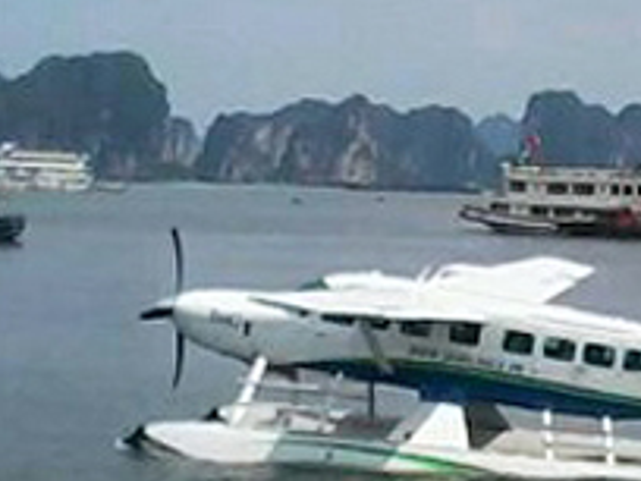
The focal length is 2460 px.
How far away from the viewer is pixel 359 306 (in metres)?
31.6

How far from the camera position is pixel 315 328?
32747mm

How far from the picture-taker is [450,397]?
1276 inches

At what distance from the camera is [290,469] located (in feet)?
103

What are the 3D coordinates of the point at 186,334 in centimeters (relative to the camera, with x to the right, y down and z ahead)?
(-183, 129, 3405)

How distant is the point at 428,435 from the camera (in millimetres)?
31674

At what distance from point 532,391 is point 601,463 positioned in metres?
1.30

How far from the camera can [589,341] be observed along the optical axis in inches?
1255

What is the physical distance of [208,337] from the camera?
111 feet

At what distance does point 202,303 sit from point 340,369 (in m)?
2.25

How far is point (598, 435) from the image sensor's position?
35558mm

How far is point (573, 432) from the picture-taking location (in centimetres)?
3587

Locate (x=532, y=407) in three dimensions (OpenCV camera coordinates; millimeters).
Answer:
(2790, 2196, 32309)

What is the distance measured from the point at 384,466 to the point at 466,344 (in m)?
2.09

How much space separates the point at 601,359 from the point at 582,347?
295 millimetres

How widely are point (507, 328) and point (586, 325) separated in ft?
3.41

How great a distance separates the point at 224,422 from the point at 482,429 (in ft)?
11.7

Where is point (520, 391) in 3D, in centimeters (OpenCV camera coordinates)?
(261, 198, 3219)
